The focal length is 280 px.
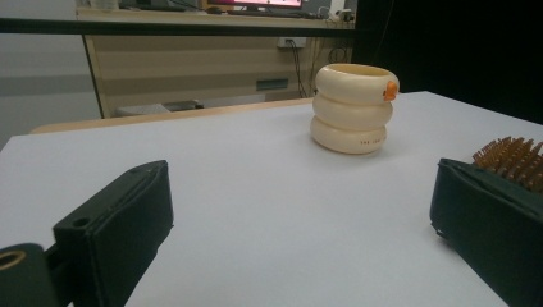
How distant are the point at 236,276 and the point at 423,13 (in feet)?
5.535

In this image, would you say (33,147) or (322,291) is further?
(33,147)

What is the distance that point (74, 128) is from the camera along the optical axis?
1.453 ft

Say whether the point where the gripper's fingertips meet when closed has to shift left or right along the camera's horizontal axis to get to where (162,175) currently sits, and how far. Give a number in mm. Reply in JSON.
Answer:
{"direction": "left", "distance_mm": 43}

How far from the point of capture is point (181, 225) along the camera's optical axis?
0.226 m

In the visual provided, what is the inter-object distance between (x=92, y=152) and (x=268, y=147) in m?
0.210

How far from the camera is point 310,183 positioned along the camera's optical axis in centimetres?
29.4

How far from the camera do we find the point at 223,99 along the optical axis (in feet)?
5.190

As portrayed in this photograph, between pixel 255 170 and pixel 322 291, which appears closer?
pixel 322 291

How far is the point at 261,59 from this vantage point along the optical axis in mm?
1558

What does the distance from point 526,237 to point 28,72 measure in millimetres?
1510

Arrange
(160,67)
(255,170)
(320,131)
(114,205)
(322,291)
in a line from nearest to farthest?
(114,205), (322,291), (255,170), (320,131), (160,67)

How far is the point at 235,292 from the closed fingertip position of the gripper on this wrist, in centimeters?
10.7

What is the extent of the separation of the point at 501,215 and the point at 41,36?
1.469 metres

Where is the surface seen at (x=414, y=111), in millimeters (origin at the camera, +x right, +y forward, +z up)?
(276, 538, 81)

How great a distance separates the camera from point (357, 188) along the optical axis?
11.39 inches

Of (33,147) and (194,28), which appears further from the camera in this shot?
(194,28)

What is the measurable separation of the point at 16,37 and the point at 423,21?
1.815m

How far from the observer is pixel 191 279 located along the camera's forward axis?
0.183m

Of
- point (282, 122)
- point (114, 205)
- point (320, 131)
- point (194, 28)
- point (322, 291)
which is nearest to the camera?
point (114, 205)

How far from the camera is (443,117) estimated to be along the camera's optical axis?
0.515 m

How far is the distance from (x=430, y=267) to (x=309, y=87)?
1663 mm

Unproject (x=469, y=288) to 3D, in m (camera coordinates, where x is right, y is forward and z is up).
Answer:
(0.135, 0.188, -0.092)

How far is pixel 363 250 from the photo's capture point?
0.214 m

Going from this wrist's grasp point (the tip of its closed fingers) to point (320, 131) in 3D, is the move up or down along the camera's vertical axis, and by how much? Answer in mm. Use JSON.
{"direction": "up", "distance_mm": 37}

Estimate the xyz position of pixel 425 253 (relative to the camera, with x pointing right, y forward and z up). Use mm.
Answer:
(119, 214, -78)

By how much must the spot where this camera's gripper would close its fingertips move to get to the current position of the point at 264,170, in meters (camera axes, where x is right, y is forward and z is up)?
(-0.018, 0.198, -0.012)
